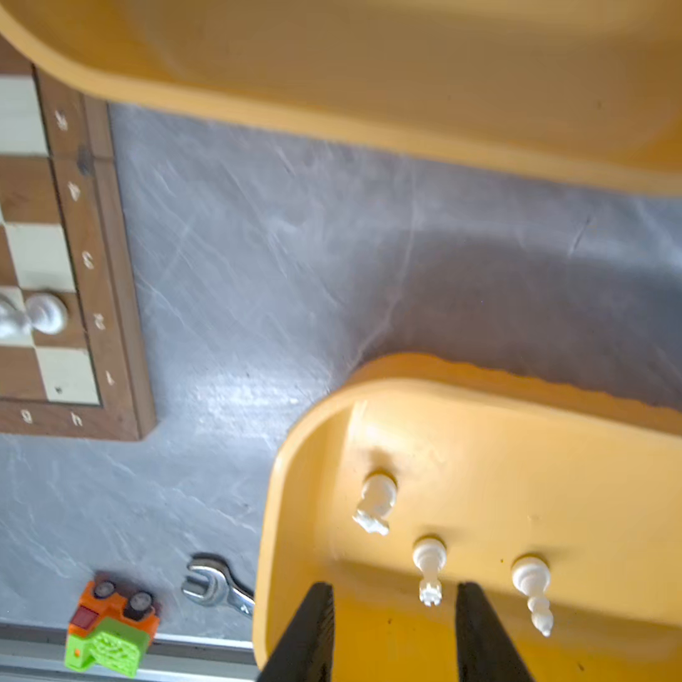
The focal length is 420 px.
If this photo were rotated a quarter turn anticlockwise, which part would the white pawn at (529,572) end up in, top or bottom? Answer: top
If the photo were mistakenly rotated 180 degrees and then flipped top-to-bottom, which side of centre would the white pawn be on, left or right? Answer: left
